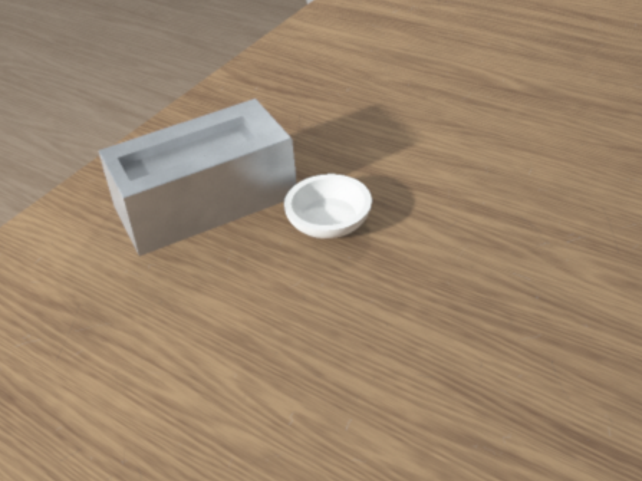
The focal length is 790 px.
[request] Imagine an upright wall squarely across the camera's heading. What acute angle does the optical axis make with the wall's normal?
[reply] roughly 42°
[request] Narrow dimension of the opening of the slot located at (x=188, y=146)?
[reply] roughly 0.026 m
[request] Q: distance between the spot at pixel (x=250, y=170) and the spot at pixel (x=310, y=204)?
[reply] roughly 0.044 m
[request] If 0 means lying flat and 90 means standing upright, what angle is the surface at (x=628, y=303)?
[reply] roughly 0°
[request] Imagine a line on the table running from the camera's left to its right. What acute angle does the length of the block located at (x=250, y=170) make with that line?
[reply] roughly 28°
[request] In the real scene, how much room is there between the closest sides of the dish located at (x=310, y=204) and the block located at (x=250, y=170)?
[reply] roughly 0.005 m
